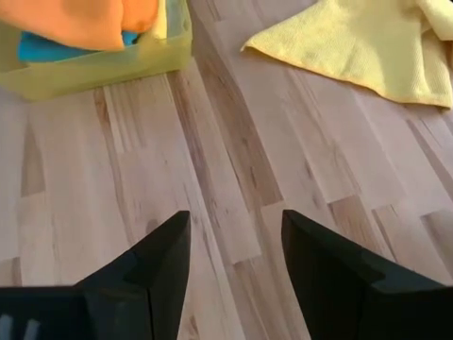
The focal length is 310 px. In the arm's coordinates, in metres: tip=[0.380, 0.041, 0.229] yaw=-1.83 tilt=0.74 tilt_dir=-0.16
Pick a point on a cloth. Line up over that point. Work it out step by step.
Cloth: pixel (82, 24)
Going straight down, the gripper lands at: (239, 269)
Offset right in the image ~ -0.168 m
Offset up in the image ~ 0.258 m
Image right, in the arm's axes = (cos(yaw), sin(yaw)) = (cos(-1.83), sin(-1.83)) = (-0.256, -0.967)
Image up, in the arm's axes = (-sin(yaw), cos(yaw)) = (0.967, -0.256)
Move = offset right * image right + offset up * image up = -0.168 * (-0.256, -0.967) + 0.258 * (0.967, -0.256) = (0.292, 0.096) m
New position = tip + move = (0.380, 0.041) + (0.292, 0.096) = (0.672, 0.137) m
Distance to move = sqrt(0.292**2 + 0.096**2) = 0.307 m
Lined up before moving (within 0.02 m)? 0.307 >= 0.02, so no
